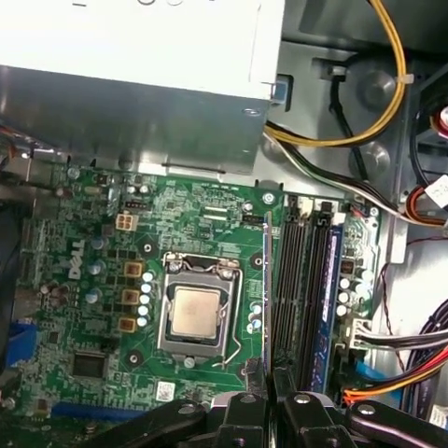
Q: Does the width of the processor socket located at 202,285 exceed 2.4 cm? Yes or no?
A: yes
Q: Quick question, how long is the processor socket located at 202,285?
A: The real-world length of the processor socket located at 202,285 comes to approximately 7.0 cm.
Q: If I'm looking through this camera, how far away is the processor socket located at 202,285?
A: From the viewpoint of this photo, the processor socket located at 202,285 is 24.5 cm away.
